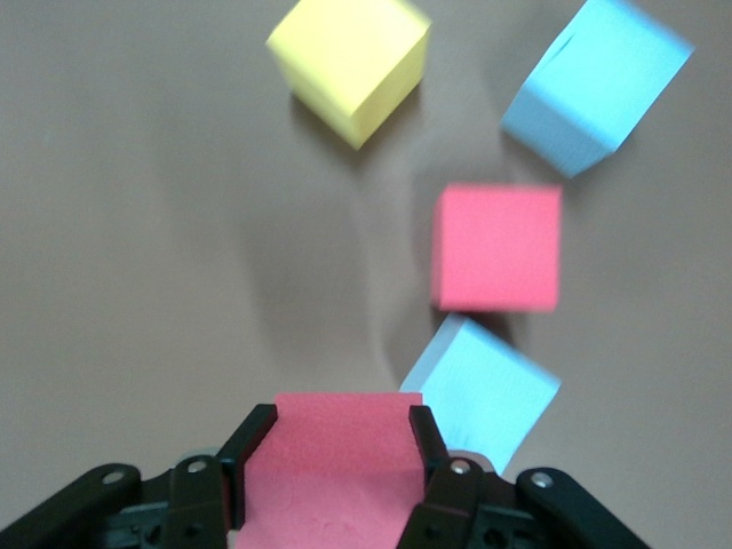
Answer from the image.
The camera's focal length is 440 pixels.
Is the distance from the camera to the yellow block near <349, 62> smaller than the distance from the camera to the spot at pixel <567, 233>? yes
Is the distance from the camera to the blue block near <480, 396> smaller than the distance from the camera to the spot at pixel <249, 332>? yes
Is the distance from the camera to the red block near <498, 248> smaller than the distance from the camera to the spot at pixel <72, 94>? yes
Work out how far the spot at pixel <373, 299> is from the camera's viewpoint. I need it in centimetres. I'd estimate 29.2cm.
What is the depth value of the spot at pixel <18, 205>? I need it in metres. 0.305m or so.
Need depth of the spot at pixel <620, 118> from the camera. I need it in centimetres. Looks like 22.6cm.
